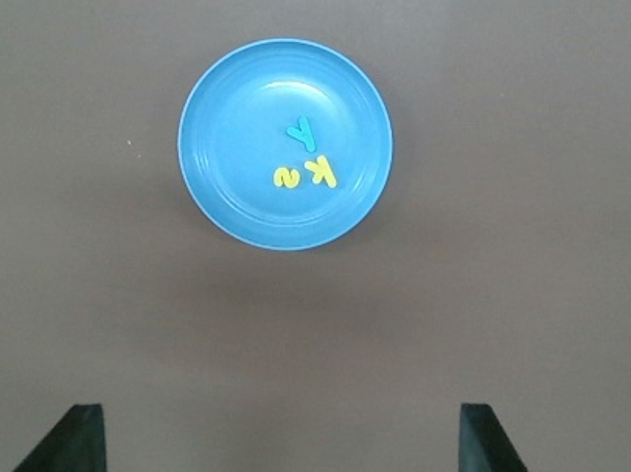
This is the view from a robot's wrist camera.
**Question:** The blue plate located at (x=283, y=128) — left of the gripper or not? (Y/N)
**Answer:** Y

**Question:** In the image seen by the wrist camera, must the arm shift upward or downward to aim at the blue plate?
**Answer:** up

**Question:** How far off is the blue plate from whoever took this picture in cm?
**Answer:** about 57.4 centimeters

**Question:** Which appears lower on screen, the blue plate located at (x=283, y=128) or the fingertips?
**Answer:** the fingertips

